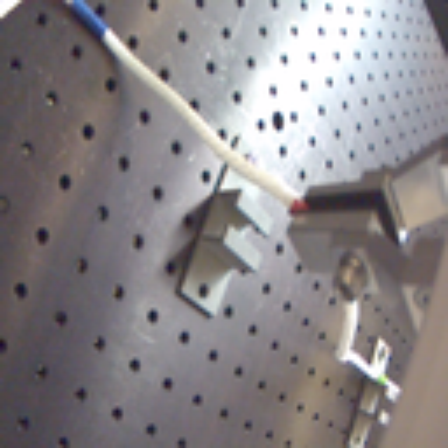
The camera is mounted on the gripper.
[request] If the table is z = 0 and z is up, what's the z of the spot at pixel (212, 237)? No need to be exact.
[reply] About 15 mm
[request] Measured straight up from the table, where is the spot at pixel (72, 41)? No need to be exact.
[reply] About 0 mm
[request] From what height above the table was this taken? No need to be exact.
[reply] About 197 mm
